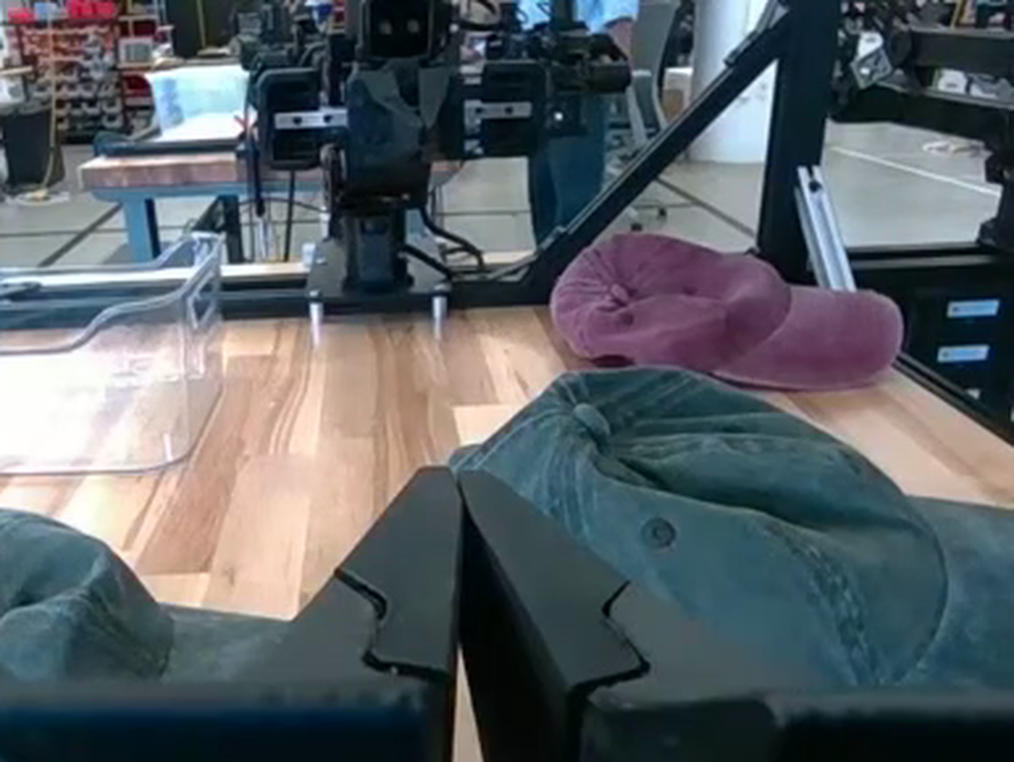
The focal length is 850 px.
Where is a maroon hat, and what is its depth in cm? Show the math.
Position in the image: (663, 303)
Edges: (557, 285), (899, 343)
Span in the image = sqrt((899 - 557)**2 + (343 - 285)**2) = 347 px
Real span ~ 24.7 cm
Distance = focal length * real span / span in the image = 850 * 24.7 / 347 = 60.5 cm
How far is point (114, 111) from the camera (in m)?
4.645
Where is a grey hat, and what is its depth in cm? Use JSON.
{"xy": [810, 595], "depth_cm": 28.9}
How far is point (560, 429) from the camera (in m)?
0.343
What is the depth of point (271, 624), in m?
0.354
